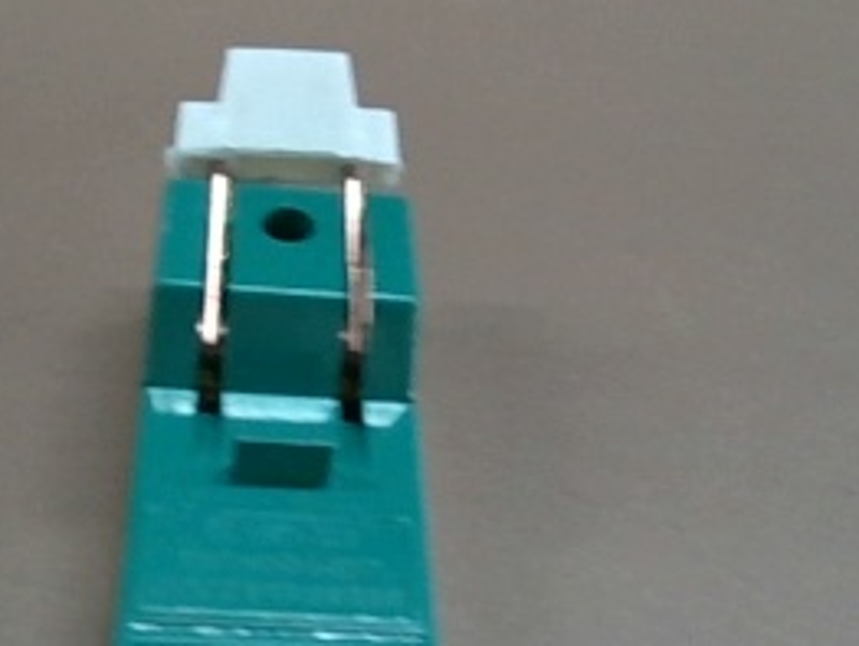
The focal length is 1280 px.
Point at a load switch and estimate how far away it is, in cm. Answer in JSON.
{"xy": [273, 614], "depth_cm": 16.4}
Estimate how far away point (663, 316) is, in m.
0.264
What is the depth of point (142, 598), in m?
0.164
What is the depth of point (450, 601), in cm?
20.5
